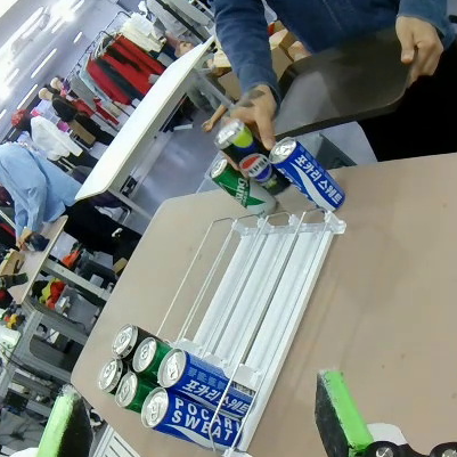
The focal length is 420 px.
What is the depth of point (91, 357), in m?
1.03
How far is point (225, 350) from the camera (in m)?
0.65
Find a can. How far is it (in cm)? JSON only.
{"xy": [292, 157], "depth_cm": 57.9}
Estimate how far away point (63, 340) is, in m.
3.00
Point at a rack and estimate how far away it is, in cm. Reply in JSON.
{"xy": [249, 305], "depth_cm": 66.5}
